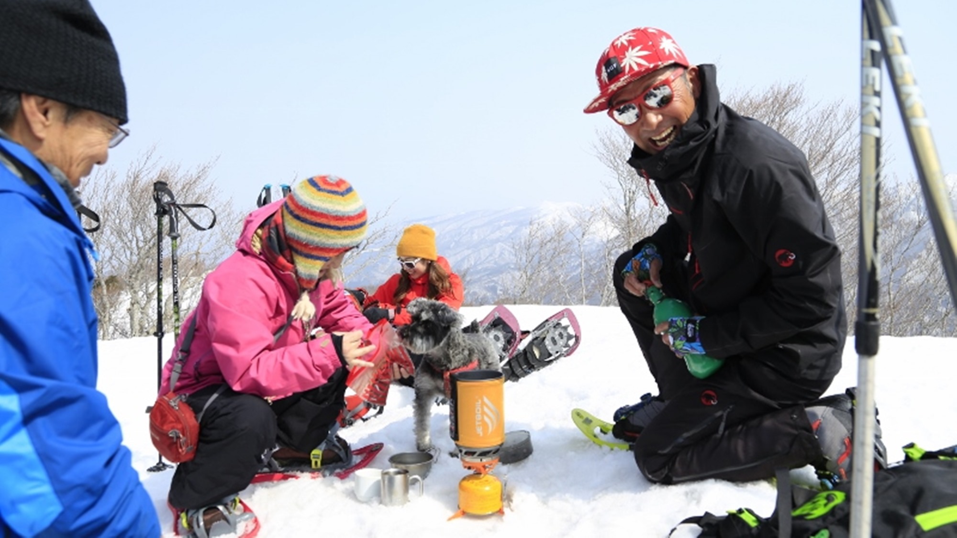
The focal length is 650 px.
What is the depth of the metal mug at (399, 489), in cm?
310.5
